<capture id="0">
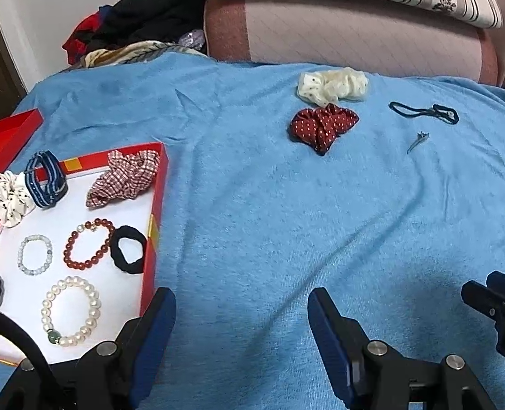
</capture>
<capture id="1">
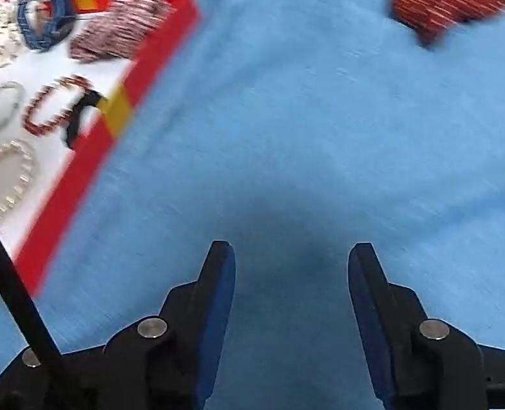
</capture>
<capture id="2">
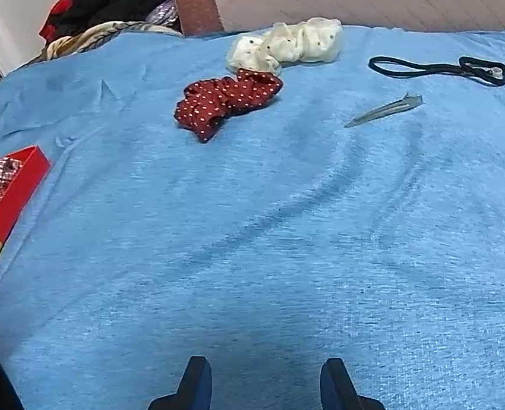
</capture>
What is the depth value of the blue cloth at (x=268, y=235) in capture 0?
259mm.

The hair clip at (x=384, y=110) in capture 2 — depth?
287mm.

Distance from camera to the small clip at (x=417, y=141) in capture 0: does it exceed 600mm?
No.

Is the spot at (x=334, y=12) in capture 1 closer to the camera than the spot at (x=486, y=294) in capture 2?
No.

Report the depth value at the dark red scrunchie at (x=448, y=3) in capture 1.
216mm.

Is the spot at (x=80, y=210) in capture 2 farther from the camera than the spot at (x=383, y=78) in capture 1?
Yes.

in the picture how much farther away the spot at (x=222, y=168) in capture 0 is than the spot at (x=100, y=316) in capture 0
120mm.

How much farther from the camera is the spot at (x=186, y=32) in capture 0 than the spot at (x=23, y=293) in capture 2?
361mm.

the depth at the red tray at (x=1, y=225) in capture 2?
284mm.

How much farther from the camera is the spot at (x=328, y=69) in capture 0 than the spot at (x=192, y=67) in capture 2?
83mm.

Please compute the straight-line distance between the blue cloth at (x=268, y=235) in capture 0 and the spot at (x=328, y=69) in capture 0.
449mm.

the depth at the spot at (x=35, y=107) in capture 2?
545mm.

